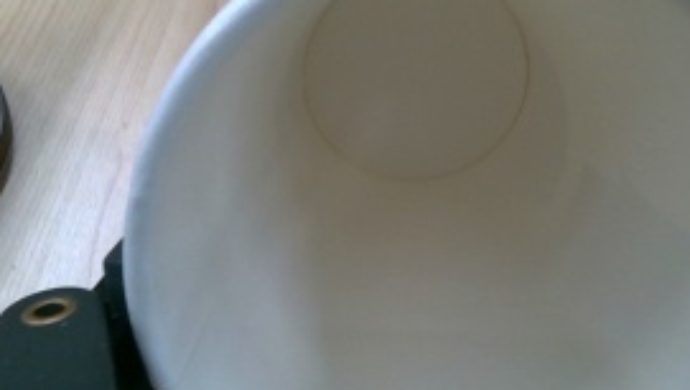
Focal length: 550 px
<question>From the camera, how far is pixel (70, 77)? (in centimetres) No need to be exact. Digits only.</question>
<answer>23</answer>
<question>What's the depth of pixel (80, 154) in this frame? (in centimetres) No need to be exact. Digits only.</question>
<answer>21</answer>
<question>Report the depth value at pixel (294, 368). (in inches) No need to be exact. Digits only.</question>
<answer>3</answer>
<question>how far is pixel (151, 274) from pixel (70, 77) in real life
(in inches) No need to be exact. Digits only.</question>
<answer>8</answer>
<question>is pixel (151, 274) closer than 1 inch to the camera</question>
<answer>No.</answer>
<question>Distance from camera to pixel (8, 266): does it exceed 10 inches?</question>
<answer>No.</answer>
